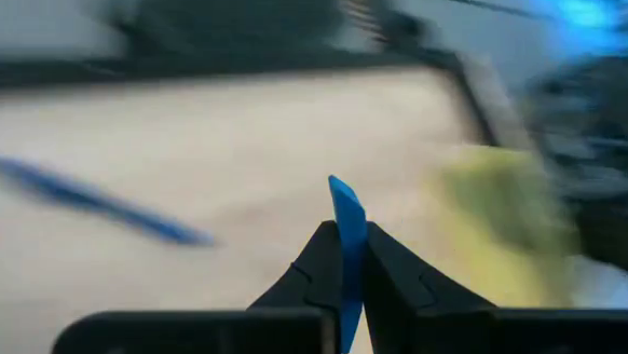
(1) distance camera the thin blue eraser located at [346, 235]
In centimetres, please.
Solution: 9.6 cm, roughly.
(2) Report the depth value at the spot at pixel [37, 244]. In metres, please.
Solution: Roughly 0.203 m.
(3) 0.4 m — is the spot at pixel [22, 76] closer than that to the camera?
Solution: yes
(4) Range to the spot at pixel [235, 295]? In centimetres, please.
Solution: Close to 26.5 cm.
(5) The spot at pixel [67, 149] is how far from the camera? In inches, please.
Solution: Estimated at 9.0 in.
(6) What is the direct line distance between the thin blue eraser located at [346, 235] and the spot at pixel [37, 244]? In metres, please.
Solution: About 0.203 m apart.
